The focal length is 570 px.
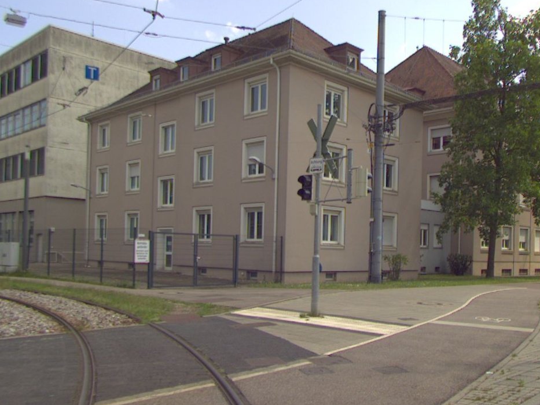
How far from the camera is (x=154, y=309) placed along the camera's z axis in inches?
502

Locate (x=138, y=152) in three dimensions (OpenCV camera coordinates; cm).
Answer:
(-791, -287, 3581)

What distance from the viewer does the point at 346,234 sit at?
1127 inches

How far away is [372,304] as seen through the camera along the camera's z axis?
578 inches

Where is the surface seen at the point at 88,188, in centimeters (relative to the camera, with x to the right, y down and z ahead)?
(-1230, -85, 4032)

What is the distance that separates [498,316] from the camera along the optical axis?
41.2 ft

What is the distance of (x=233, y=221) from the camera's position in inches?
1127

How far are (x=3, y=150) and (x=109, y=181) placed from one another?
20.1m

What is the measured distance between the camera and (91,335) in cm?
945

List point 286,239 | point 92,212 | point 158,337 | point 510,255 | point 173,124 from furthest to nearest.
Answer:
point 510,255, point 92,212, point 173,124, point 286,239, point 158,337

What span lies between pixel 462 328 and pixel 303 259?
1616cm

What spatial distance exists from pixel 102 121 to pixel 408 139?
20.4m

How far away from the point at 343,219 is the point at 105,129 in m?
19.0

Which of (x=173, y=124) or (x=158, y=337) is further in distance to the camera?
(x=173, y=124)

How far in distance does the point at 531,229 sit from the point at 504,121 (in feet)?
67.6

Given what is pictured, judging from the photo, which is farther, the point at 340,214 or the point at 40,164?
the point at 40,164

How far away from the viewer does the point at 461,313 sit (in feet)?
42.8

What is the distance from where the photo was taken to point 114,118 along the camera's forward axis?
38.3m

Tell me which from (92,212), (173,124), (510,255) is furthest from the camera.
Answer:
(510,255)

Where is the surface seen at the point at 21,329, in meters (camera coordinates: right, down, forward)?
(-4.12, 2.04, 9.73)

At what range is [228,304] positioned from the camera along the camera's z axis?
1407 cm

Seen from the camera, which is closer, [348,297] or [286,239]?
[348,297]

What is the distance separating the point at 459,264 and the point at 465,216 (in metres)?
4.27
